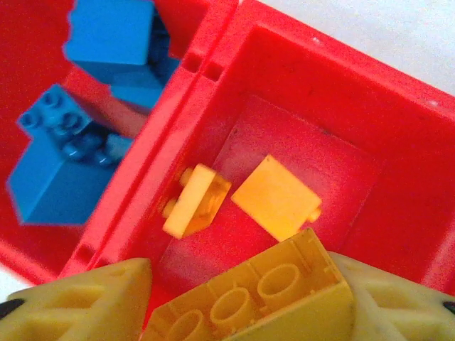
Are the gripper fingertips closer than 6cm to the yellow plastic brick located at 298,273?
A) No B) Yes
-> B
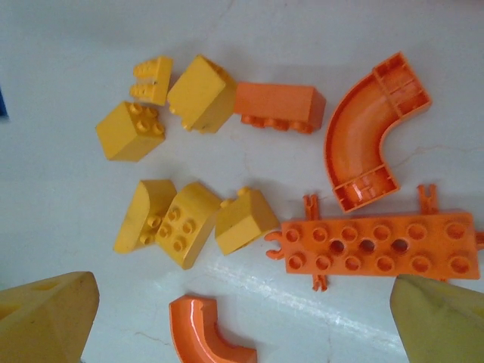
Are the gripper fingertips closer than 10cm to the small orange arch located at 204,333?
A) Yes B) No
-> B
